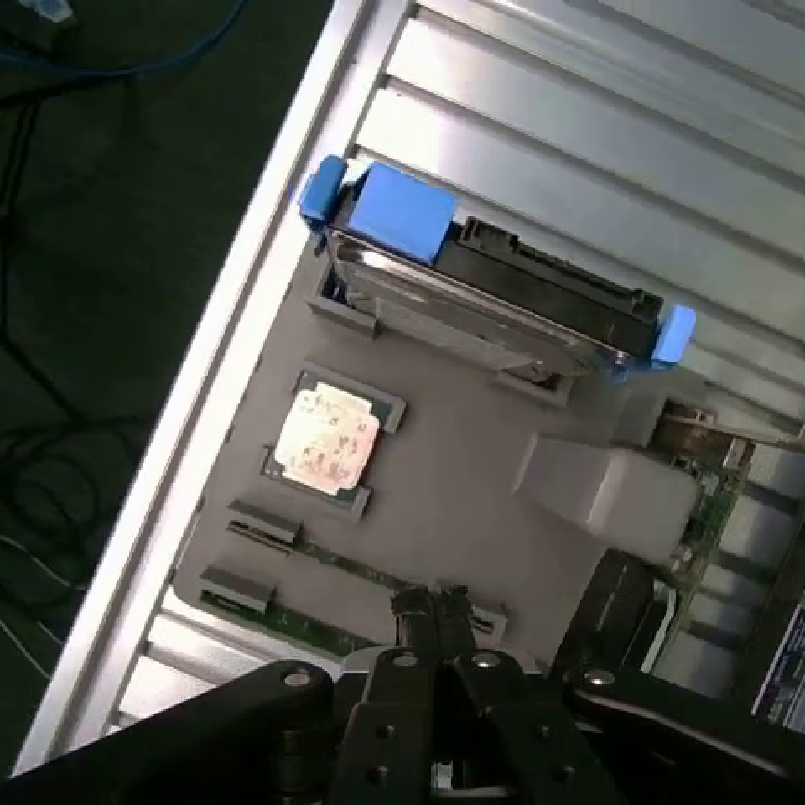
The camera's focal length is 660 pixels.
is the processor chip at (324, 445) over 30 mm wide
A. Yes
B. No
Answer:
A
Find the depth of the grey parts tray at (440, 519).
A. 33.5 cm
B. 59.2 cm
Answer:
A
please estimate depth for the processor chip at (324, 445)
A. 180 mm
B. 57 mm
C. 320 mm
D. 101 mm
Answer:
C
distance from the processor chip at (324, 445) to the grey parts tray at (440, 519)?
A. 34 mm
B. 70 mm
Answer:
B
